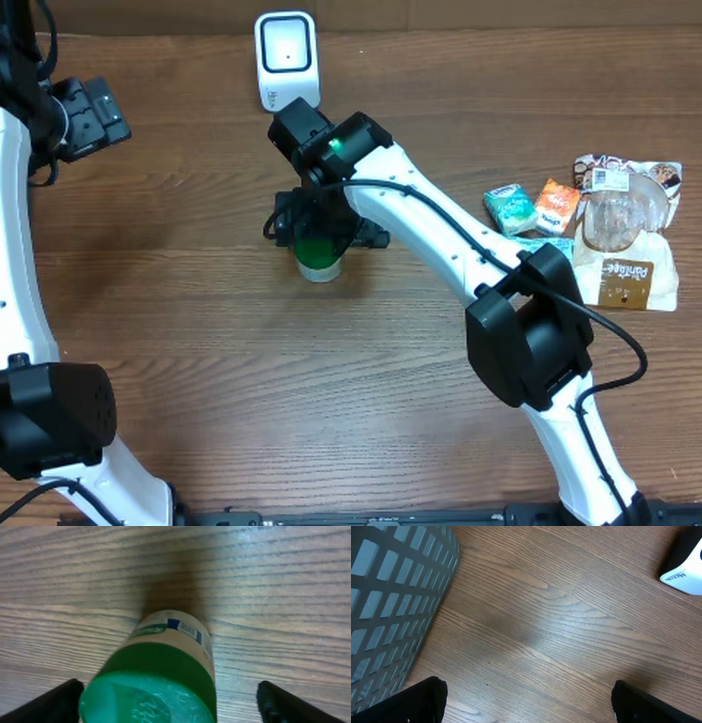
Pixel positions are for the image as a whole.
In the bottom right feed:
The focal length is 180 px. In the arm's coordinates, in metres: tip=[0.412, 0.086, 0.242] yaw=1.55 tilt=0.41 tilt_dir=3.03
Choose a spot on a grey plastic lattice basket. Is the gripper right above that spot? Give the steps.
Grey plastic lattice basket: pixel (389, 591)
Where the gripper would land: (521, 636)
Error right in the image ~ -0.126 m
Error up in the image ~ 0.060 m
Image right, in the arm's axes = (cos(yaw), sin(yaw)) = (cos(1.55), sin(1.55)) = (0.021, 1.000)
Image up, in the arm's axes = (-sin(yaw), cos(yaw)) = (-1.000, 0.021)
Move = error right * image right + error up * image up = -0.126 * (0.021, 1.000) + 0.060 * (-1.000, 0.021) = (-0.063, -0.125) m
New position = tip + move = (0.412, 0.086) + (-0.063, -0.125) = (0.349, -0.039) m
Distance to move = sqrt((-0.063)**2 + (-0.125)**2) = 0.140 m
Lined up (within 0.02 m)? 0.140 >= 0.02, so no
